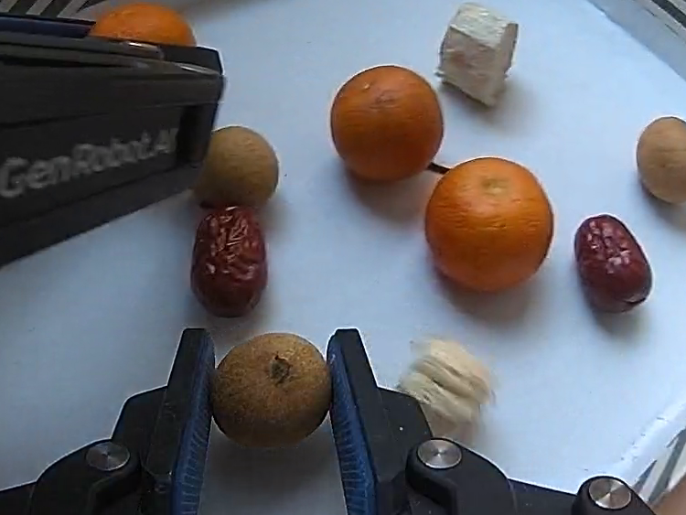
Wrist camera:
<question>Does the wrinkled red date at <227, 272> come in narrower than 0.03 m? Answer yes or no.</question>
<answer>Yes.</answer>
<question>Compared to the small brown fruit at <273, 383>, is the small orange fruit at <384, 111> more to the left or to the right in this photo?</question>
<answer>right</answer>
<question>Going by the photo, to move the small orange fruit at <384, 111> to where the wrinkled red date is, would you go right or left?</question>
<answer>left</answer>
